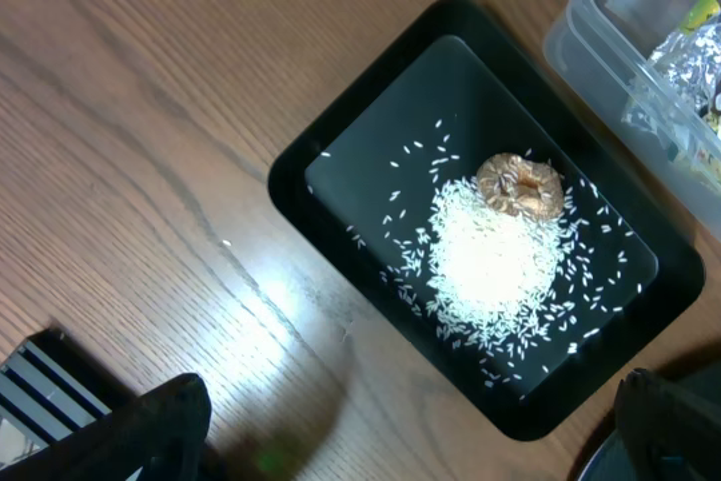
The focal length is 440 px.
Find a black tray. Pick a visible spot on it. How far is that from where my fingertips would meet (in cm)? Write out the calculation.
Where the fingertips would meet: at (410, 394), depth: about 9.5 cm
Black tray: at (454, 79), depth: about 31.6 cm
Ahead = object depth - fingertip depth = 31.6 - 9.5 = 22.1 cm
Right of the fingertips: about 3.0 cm
Down from the fingertips: about -15.2 cm
Straight-line distance = sqrt(ahead^2 + right^2 + down^2) = sqrt(22.1^2 + 3.0^2 + (-15.2)^2) = 27.0 cm
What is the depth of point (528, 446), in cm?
35.5
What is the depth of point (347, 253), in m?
0.326
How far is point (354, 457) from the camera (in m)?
0.353
